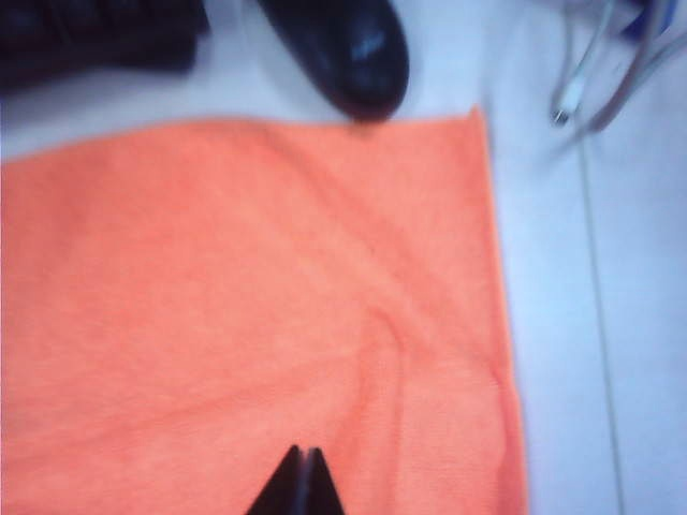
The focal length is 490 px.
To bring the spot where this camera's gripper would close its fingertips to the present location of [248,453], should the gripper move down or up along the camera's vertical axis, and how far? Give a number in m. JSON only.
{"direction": "down", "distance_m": 0.060}

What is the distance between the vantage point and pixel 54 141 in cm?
24.9

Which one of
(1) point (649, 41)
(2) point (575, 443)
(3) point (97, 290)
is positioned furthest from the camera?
(1) point (649, 41)

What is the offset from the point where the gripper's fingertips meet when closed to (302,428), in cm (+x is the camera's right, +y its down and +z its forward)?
(-1.7, 5.0, 15.7)

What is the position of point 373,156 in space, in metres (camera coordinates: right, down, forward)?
(0.012, -0.059, 0.277)

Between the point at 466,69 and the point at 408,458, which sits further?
the point at 466,69

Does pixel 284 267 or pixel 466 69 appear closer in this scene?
pixel 284 267

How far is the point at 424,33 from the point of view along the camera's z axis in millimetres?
293

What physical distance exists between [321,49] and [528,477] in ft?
0.830

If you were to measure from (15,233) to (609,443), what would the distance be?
0.335 m

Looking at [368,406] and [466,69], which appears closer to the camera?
[368,406]

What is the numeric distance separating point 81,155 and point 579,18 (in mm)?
306

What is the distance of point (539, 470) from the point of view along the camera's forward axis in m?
0.269

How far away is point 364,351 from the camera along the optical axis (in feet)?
0.861

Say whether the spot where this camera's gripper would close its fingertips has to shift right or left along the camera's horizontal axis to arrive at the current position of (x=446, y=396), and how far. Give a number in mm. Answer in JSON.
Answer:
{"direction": "right", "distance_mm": 60}

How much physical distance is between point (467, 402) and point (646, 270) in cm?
13.8

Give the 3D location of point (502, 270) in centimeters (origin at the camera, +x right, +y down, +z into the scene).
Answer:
(8.7, 0.7, 28.1)

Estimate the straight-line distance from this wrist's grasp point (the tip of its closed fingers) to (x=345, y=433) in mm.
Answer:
169

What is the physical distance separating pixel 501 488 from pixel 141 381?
0.641 feet

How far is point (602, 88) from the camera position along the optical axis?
307mm

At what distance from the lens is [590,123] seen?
0.303 meters

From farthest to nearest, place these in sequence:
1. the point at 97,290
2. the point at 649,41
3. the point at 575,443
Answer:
the point at 649,41 → the point at 575,443 → the point at 97,290

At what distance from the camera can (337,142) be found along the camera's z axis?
0.901 ft

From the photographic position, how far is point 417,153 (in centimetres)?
28.2

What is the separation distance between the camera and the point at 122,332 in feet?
0.800

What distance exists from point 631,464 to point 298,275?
0.217m

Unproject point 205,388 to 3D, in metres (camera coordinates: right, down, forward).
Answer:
(-0.074, 0.066, 0.247)
